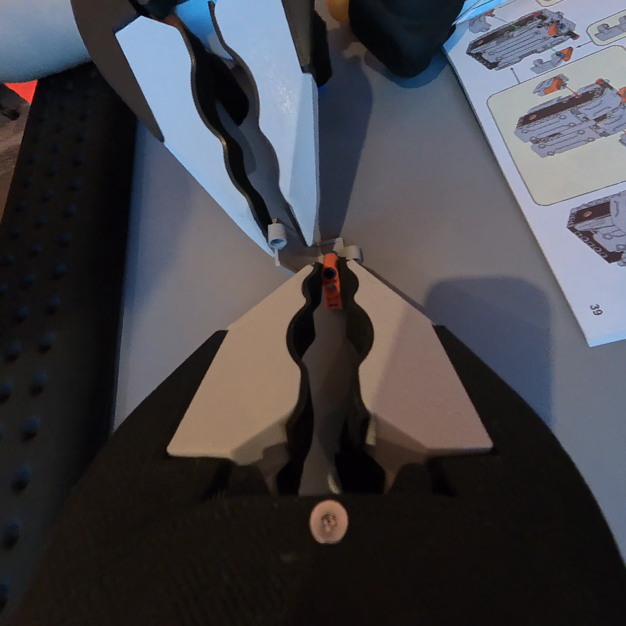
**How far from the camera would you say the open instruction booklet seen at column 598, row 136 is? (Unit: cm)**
The open instruction booklet seen at column 598, row 136 has a depth from the camera of 13.0 centimetres.

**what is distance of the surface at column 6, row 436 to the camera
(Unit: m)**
The estimated depth of the surface at column 6, row 436 from the camera is 0.177 metres.

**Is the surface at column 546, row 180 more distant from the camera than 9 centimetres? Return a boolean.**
true

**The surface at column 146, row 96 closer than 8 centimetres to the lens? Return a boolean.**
false

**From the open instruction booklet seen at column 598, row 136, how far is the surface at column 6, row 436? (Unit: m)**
Measured point to point, the open instruction booklet seen at column 598, row 136 and the surface at column 6, row 436 are 0.311 metres apart.

